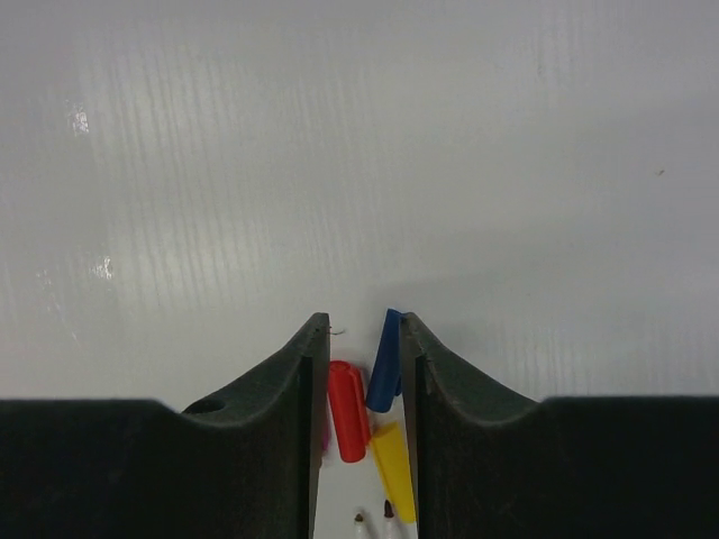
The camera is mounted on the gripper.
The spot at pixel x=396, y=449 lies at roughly 17.9 centimeters from the camera.
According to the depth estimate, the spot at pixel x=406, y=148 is 17.1 centimeters from the camera.
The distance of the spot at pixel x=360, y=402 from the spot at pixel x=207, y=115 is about 13.1 centimeters.
